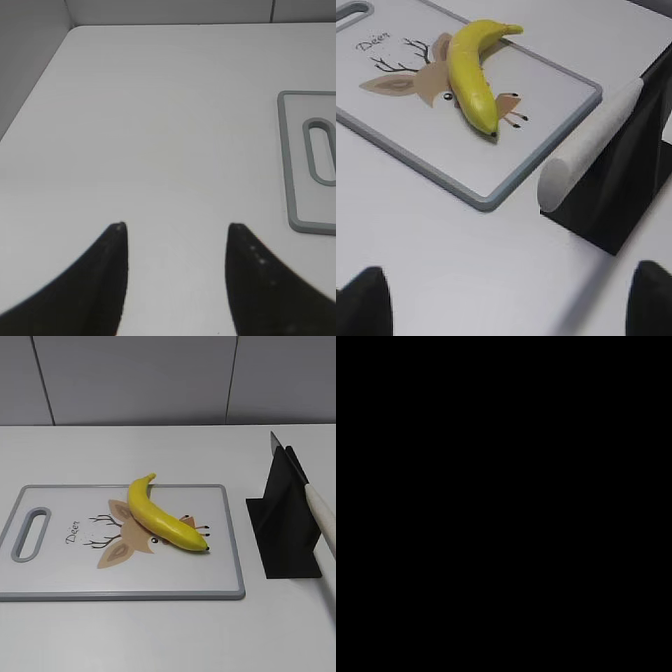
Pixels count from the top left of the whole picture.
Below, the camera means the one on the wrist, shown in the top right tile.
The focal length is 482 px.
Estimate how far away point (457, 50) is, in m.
0.511
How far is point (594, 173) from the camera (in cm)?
36.6
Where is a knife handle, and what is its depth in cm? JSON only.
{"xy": [590, 145], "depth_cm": 28.8}
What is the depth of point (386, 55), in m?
0.554
